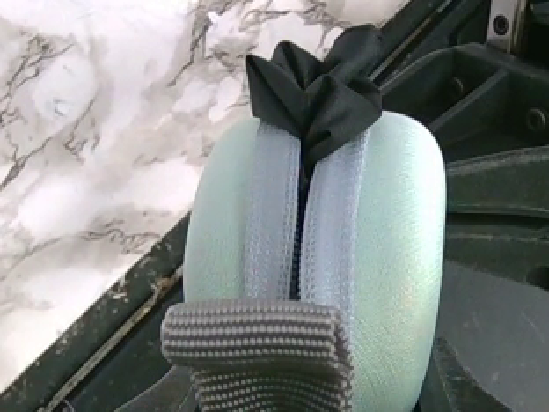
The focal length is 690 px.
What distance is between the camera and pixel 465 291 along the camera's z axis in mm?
542

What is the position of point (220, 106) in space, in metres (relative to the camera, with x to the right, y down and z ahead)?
(-0.029, -0.055, 0.398)

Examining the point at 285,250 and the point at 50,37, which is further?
the point at 50,37

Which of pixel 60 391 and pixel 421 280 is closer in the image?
pixel 421 280

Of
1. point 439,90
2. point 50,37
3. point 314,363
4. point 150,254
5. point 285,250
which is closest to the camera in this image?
point 314,363

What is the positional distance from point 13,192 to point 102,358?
10.5 centimetres

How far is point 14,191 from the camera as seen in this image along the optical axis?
0.349 metres

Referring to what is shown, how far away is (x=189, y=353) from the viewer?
8.3 centimetres

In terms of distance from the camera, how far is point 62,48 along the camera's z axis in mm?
347

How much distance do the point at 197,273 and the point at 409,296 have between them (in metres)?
0.032

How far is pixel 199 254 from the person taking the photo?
106mm

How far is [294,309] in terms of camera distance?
0.270 ft

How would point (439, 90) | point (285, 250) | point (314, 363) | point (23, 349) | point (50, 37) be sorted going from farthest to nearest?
1. point (23, 349)
2. point (50, 37)
3. point (439, 90)
4. point (285, 250)
5. point (314, 363)

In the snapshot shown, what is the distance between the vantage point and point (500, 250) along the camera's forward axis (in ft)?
0.563

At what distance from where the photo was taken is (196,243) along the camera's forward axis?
4.20 inches

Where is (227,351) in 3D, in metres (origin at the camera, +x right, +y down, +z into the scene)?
(-0.005, 0.017, 0.082)

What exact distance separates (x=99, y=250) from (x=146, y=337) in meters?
0.061

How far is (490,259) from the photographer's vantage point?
0.572ft

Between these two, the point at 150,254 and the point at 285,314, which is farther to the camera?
the point at 150,254

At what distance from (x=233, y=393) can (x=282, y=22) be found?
13.58 inches

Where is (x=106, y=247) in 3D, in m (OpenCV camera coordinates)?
(-0.088, 0.023, 0.379)

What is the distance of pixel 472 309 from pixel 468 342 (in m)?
0.031
